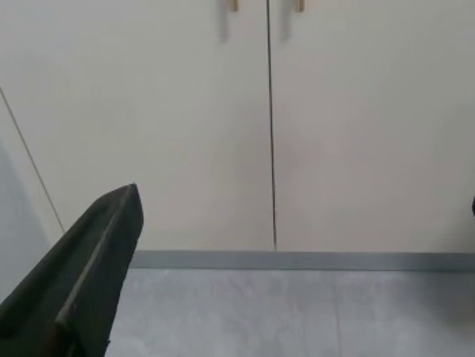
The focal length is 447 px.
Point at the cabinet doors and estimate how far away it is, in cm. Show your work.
Position in the image: (261, 89)
Endpoints: (7, 107), (270, 107)
Size in the image = 270 - 7 = 263 px
Actual size ≈ 41.8 cm
Depth = focal length * actual size / size in the image = 447 * 41.8 / 263 = 71.0 cm
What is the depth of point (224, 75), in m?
0.667
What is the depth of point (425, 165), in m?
0.778
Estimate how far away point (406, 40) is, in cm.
62.9
